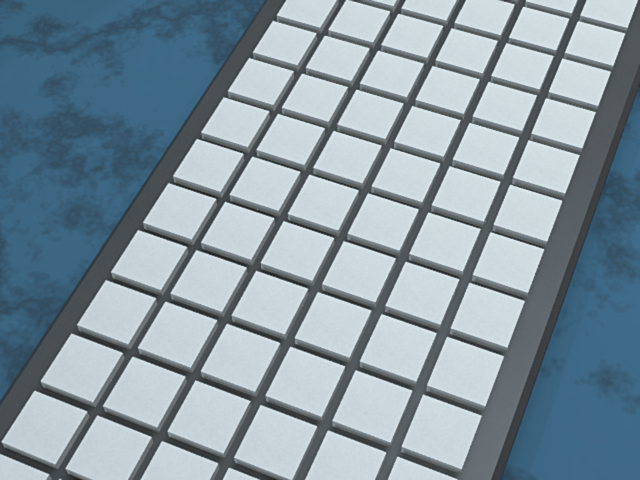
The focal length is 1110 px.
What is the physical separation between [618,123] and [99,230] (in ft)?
0.544

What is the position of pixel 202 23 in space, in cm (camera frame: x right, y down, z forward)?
(-4.2, -7.8, 39.8)

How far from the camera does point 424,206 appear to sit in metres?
0.329

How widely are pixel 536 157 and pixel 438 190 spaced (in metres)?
0.032

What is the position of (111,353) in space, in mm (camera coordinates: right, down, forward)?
(-56, 31, 298)

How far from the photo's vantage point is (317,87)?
355mm

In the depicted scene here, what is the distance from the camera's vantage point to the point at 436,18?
0.373m

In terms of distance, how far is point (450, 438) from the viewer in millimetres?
281

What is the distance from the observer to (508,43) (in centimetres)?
36.8

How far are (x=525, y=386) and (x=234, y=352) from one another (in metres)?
0.078

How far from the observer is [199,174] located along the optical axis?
334mm

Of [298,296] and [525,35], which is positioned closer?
[298,296]

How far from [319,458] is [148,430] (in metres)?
0.046

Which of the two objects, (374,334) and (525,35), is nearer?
(374,334)

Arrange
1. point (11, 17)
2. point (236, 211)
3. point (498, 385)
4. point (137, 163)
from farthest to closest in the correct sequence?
point (11, 17), point (137, 163), point (236, 211), point (498, 385)

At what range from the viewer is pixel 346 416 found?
285 mm

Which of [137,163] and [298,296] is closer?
[298,296]

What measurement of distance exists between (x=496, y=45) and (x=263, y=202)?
0.100 metres

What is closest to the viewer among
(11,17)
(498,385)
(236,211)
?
(498,385)

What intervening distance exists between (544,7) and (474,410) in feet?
0.508

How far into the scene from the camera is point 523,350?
29.9 cm

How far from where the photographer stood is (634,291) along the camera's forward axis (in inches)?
12.86

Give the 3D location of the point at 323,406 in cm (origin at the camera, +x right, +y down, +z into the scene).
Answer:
(0.1, 4.3, 28.7)
